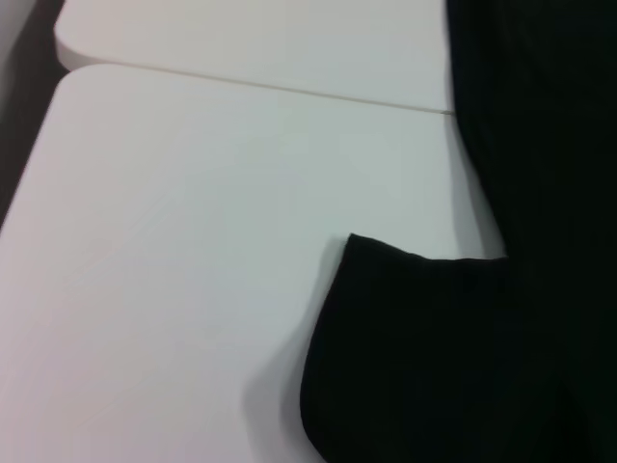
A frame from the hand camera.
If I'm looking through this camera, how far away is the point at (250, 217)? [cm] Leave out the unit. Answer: 29.9
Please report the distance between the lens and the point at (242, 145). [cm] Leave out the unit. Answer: 33.3
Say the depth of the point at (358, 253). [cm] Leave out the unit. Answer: 29.9
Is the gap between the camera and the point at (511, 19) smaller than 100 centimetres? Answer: Yes.
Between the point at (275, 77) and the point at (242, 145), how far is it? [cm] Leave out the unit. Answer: 7.0
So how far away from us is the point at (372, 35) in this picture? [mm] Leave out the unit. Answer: 437
